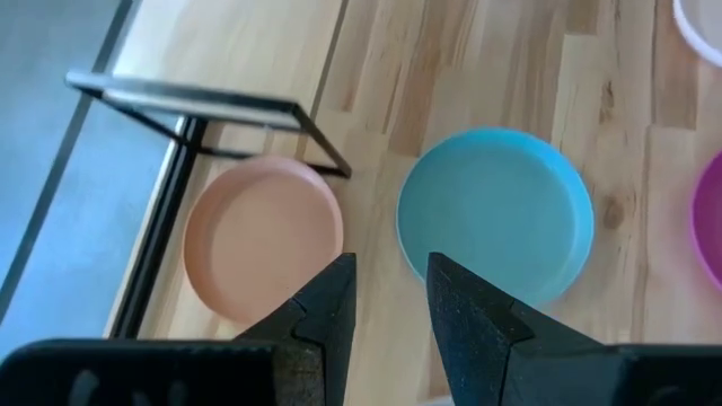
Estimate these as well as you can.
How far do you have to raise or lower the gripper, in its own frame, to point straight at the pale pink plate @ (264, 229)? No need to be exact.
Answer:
down 113 mm
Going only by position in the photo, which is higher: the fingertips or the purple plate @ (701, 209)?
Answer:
the purple plate @ (701, 209)
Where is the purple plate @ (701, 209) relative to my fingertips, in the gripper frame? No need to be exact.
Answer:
right 301 mm, down 61 mm, forward 217 mm
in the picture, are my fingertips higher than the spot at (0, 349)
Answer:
yes
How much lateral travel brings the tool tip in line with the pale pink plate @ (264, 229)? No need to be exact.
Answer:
left 125 mm
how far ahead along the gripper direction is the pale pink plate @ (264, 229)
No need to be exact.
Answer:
289 mm
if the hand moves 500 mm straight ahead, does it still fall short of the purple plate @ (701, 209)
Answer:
no
